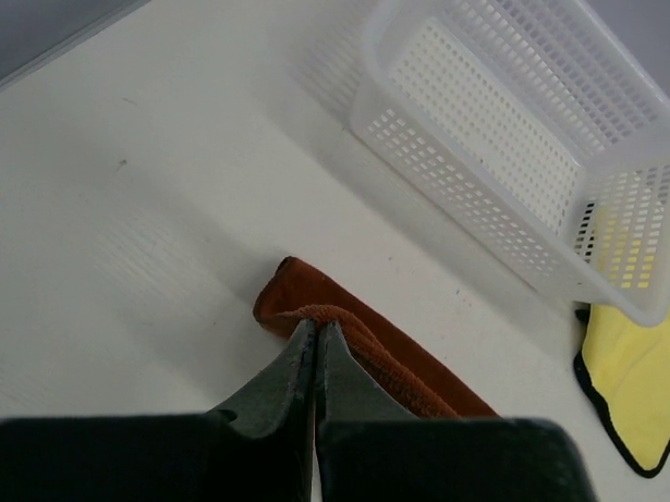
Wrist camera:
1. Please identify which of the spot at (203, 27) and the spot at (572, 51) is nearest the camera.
spot at (203, 27)
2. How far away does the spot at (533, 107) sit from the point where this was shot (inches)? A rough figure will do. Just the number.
19
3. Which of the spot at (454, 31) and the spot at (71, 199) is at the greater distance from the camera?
spot at (454, 31)
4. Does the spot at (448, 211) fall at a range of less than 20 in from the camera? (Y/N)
Y
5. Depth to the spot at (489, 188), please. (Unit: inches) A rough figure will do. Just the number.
12
